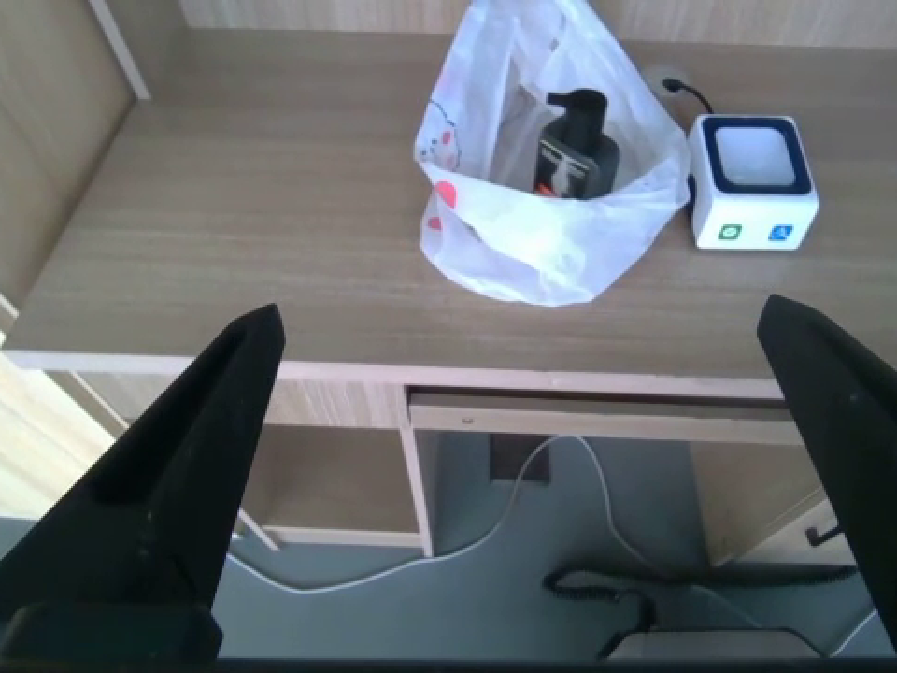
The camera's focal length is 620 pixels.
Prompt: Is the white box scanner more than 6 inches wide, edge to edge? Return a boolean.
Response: false

